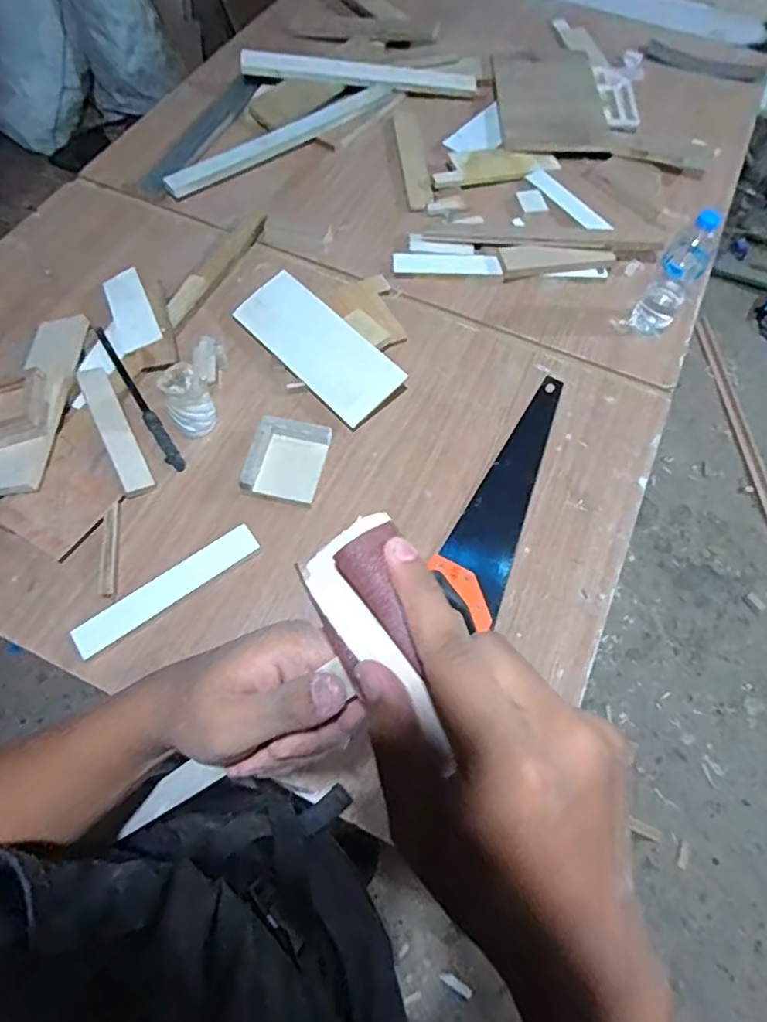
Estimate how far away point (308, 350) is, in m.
0.941
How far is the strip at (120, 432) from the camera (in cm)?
86.5
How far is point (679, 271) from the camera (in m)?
0.917
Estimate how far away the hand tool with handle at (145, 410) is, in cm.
90.9
